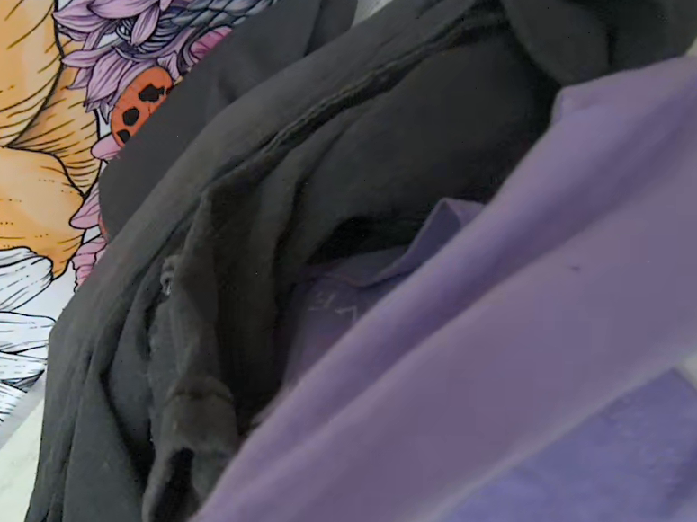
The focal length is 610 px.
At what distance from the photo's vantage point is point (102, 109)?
1.183ft

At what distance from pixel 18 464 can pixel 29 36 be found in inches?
11.96

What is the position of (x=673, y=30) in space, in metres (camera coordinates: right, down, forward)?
(0.093, -0.066, 0.239)

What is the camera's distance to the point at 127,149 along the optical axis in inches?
14.83

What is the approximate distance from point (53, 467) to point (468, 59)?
0.867ft

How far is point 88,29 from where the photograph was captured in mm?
328

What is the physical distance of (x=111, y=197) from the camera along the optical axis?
1.210 ft

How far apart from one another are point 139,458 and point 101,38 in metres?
0.23

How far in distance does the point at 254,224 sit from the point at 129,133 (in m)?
0.20

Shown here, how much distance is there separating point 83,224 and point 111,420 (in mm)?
202

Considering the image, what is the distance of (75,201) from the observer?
391 millimetres

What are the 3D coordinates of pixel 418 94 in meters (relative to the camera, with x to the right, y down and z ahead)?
(0.020, -0.052, 0.231)

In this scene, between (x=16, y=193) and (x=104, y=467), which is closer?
(x=104, y=467)

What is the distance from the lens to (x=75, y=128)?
1.177 ft

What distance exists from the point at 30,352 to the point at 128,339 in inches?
10.31

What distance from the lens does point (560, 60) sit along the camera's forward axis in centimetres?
23.2

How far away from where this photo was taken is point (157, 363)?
235mm

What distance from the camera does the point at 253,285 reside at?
225mm

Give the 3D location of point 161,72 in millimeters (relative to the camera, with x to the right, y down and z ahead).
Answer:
(-116, -110, 370)
